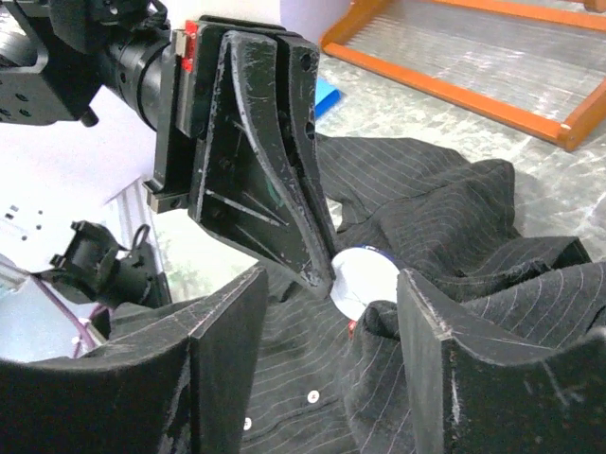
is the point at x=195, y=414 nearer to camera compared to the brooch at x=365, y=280 Yep
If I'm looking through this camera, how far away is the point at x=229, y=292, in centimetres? 11.8 centimetres
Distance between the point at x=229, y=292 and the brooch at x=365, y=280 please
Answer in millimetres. 88 millimetres
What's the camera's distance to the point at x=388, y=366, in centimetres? 17.9 centimetres
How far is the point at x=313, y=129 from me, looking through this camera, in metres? 0.210 metres
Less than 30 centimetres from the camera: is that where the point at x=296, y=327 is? Nope
